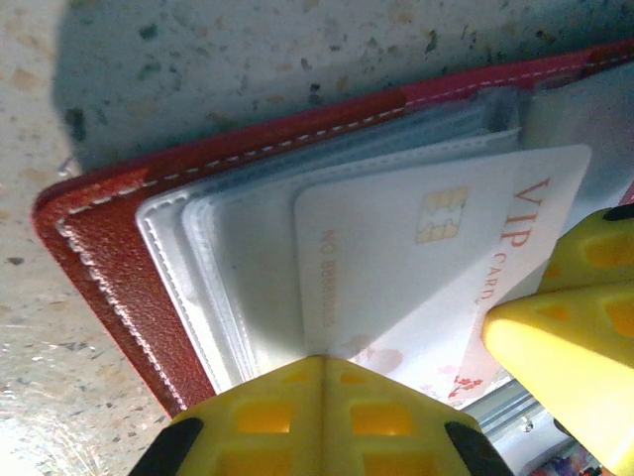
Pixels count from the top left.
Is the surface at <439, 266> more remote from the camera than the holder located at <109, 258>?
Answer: yes
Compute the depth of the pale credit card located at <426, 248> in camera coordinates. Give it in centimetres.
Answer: 7.6
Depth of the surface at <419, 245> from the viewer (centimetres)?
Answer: 7.5
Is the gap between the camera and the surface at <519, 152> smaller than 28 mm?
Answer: no
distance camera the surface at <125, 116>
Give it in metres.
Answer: 0.052
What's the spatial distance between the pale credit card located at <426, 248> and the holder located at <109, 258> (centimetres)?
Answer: 5.6
